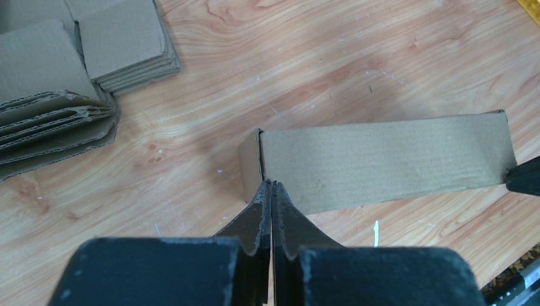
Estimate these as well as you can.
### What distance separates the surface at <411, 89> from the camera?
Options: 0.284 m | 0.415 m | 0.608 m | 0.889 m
0.284 m

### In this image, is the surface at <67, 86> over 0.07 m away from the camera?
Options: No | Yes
Yes

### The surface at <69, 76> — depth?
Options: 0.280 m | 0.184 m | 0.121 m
0.184 m

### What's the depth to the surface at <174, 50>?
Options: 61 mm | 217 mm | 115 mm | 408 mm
217 mm

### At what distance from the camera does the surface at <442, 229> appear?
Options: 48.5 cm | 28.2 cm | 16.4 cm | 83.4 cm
28.2 cm

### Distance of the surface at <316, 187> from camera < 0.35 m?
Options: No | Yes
Yes

